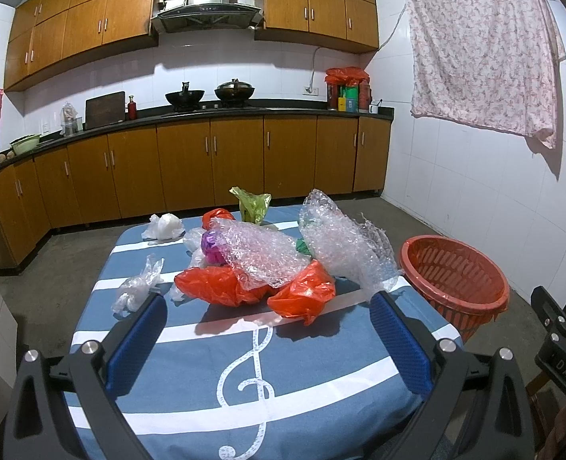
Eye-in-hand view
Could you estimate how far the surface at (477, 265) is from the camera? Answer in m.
0.48

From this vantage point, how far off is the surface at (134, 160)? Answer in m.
1.45

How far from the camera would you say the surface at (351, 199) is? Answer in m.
2.16

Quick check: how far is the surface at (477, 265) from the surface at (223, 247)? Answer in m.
0.61

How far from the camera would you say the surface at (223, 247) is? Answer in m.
0.32

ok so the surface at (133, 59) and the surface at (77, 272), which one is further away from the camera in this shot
surface at (133, 59)

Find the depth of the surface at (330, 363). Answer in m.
0.26

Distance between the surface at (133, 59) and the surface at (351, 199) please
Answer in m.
2.40

